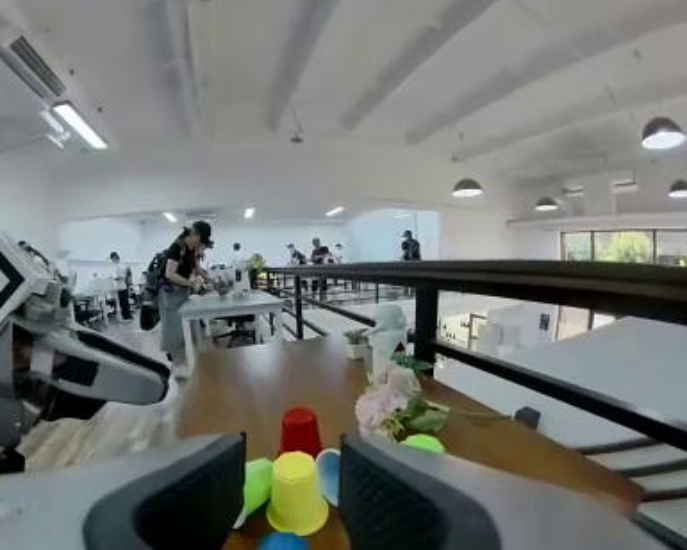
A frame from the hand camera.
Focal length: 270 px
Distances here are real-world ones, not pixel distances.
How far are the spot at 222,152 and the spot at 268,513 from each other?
Approximately 470.4 cm.

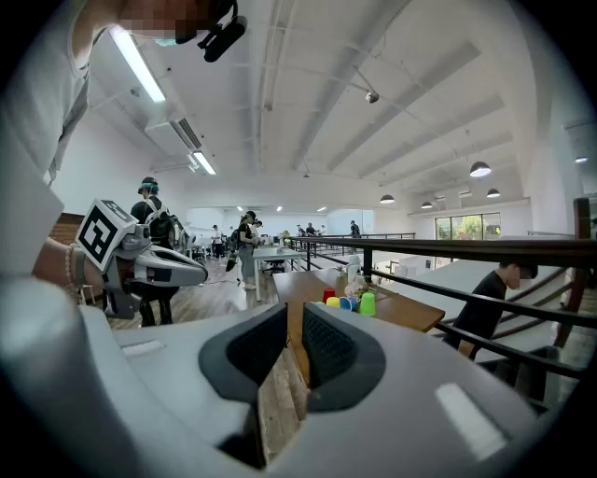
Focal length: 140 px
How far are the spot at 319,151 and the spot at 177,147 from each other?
Approximately 386.7 cm.

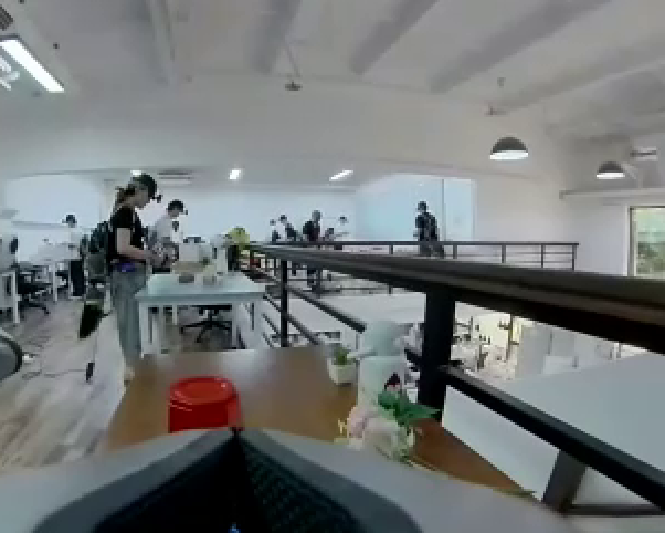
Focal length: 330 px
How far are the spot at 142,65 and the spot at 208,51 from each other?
Approximately 89.7 cm.

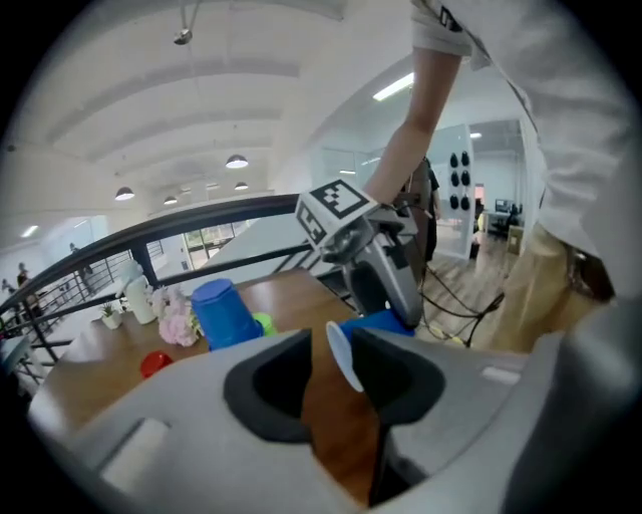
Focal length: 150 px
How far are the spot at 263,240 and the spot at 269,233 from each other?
Approximately 12.3 cm.

